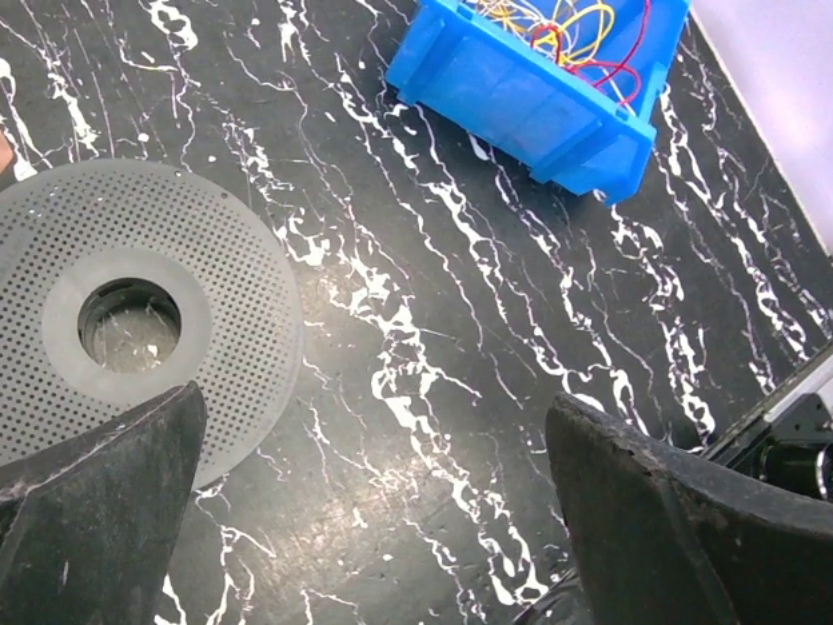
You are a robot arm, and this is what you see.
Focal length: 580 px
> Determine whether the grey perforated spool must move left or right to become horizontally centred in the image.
right
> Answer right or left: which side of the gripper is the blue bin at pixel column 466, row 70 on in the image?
right
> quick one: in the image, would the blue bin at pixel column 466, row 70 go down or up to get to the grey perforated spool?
down
